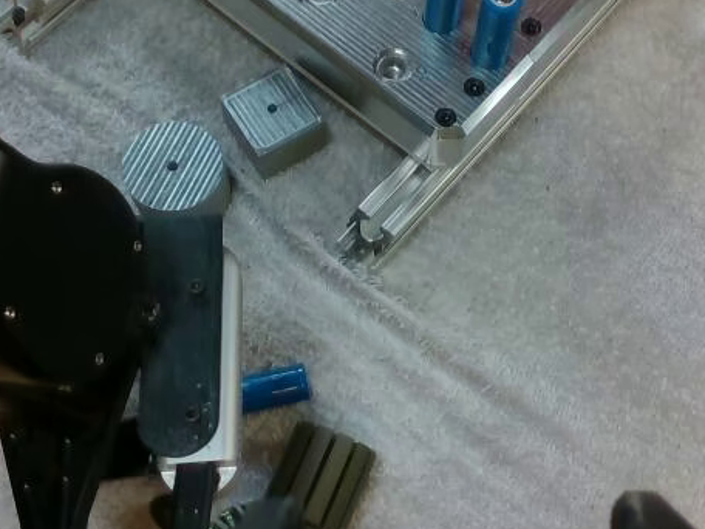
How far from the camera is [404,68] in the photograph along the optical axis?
46.2 centimetres

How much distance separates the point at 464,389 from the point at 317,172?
140 millimetres

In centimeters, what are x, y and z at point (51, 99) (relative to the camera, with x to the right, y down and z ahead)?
(-15.9, -8.7, 51.8)

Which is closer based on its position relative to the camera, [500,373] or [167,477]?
[167,477]

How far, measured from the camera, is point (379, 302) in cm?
47.6

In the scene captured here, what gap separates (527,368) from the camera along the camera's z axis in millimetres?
465

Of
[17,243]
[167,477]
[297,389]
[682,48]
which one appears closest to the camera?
[17,243]

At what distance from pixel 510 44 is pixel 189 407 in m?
0.246

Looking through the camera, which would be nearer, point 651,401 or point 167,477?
point 167,477

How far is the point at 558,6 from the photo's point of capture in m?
0.475

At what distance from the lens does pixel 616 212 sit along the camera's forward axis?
497mm

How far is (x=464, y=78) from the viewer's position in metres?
0.459

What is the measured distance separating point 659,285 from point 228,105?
0.788 feet

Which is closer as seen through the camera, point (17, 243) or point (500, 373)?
point (17, 243)

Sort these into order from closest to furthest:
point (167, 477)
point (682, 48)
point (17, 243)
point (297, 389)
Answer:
point (17, 243), point (167, 477), point (297, 389), point (682, 48)

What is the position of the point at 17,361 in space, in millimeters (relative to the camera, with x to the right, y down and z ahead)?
(-84, 25, 245)

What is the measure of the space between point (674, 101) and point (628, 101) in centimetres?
2.6

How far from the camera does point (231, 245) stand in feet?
1.603

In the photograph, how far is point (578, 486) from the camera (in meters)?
0.444

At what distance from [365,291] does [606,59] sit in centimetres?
19.6

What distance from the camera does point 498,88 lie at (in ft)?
1.506

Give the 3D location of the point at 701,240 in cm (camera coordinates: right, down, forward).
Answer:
(18.4, -1.3, 49.1)

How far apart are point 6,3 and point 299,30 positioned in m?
0.179
